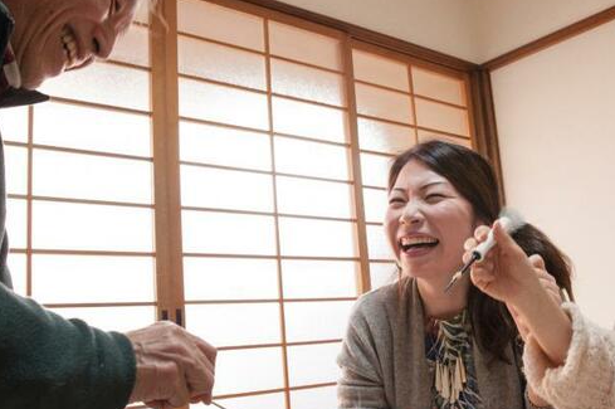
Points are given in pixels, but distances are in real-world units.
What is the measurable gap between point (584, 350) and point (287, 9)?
3.16m

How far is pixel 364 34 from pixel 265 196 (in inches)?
54.4

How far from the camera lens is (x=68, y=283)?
316 centimetres

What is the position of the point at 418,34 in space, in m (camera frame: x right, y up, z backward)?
(0.80, 1.23, -4.76)

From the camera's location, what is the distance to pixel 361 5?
4465 mm

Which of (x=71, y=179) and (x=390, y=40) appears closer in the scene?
(x=71, y=179)

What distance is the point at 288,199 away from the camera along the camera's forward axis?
12.8 feet

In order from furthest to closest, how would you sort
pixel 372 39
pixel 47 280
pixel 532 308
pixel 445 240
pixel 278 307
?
1. pixel 372 39
2. pixel 278 307
3. pixel 47 280
4. pixel 445 240
5. pixel 532 308

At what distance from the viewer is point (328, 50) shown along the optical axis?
4.30 metres

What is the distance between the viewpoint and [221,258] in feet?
11.7

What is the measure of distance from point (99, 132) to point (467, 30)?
3005 mm

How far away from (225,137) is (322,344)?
1303 mm

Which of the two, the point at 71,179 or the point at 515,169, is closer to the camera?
the point at 71,179

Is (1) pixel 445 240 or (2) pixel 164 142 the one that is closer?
(1) pixel 445 240

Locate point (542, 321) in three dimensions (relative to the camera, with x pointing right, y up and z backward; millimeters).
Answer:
(521, -259, -1410)

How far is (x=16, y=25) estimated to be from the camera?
49.8 inches

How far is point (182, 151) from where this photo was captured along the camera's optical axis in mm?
3586

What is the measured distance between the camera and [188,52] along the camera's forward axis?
12.2 feet

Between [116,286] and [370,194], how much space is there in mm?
1769

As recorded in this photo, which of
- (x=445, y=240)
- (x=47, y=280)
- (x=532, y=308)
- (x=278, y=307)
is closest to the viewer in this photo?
(x=532, y=308)

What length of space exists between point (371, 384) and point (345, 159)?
2.46 metres

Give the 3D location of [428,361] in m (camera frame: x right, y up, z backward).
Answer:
(0.35, -0.46, -1.89)

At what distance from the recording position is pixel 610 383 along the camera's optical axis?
1.35 metres
